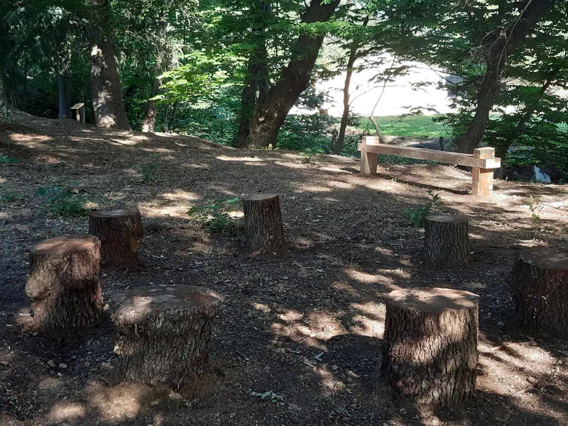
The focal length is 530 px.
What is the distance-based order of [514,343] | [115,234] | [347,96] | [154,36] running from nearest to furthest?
[514,343] → [115,234] → [154,36] → [347,96]

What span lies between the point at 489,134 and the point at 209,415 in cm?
1199

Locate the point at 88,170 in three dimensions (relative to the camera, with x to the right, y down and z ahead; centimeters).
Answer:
(-365, -79, 962)

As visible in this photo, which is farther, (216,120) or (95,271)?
(216,120)

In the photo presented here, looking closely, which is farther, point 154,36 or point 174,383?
point 154,36

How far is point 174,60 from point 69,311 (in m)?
13.2

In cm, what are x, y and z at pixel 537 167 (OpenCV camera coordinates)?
(681, -123, 1470)

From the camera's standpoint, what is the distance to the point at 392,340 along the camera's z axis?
328 cm

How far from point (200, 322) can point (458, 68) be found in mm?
11685

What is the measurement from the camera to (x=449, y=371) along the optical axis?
3200 mm

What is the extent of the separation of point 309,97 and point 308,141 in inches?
61.8

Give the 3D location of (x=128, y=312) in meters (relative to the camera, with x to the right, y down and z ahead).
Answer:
(-0.93, 0.60, 3.09)

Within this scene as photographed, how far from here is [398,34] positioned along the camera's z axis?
11856 millimetres

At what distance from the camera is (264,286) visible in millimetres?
5053

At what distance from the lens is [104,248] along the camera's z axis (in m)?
5.06

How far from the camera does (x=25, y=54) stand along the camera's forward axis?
15.3 metres

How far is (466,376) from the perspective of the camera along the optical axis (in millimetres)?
3239

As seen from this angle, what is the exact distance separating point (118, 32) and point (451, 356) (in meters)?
13.5

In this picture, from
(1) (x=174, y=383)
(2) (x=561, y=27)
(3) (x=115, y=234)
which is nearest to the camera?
(1) (x=174, y=383)

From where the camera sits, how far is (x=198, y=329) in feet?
10.5

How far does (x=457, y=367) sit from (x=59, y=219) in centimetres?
536

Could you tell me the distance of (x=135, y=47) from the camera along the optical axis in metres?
15.4
